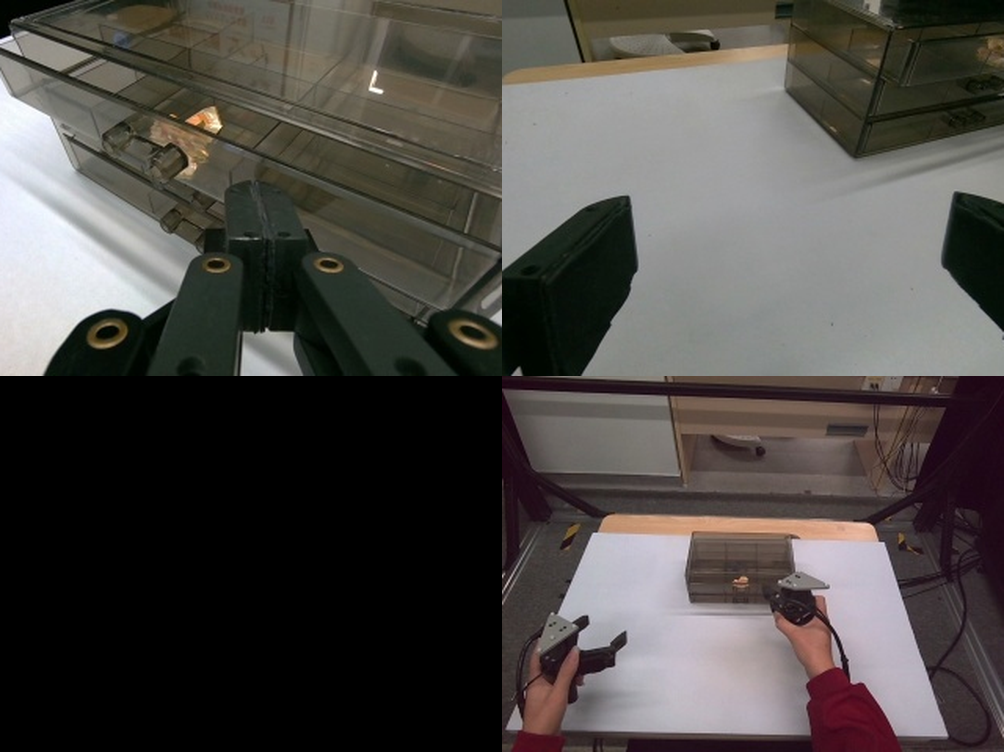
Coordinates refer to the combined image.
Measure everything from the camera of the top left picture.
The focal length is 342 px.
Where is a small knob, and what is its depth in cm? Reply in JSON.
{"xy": [154, 157], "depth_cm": 11.9}
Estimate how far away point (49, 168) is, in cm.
25.3
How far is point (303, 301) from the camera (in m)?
0.07
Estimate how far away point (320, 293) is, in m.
0.06
